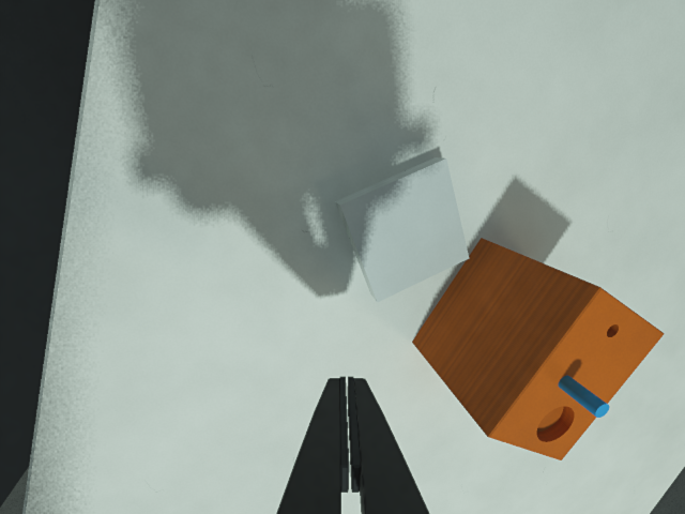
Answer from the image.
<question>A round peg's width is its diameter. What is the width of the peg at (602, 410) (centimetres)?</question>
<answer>0.6cm</answer>
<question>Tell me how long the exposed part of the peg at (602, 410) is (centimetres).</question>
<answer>1.5cm</answer>
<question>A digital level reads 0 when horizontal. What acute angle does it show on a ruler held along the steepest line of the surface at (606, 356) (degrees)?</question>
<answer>0°</answer>
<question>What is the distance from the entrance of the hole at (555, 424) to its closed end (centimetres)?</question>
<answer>0.5cm</answer>
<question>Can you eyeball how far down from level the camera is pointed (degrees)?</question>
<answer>66°</answer>
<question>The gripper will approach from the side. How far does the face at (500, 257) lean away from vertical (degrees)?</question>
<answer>0°</answer>
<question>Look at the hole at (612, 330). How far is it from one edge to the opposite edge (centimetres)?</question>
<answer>0.6cm</answer>
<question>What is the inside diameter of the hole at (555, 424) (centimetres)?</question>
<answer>1.8cm</answer>
